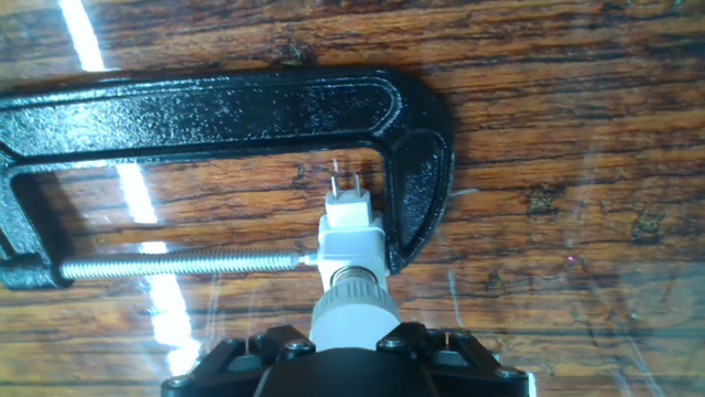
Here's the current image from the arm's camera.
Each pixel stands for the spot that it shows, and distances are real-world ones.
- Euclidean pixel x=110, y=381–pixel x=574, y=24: 17.8 inches
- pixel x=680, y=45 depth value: 10.2 inches
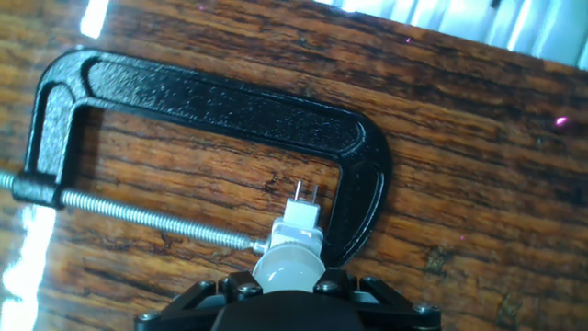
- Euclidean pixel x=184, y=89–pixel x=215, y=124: 1.5 inches
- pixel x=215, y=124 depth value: 13.2 inches
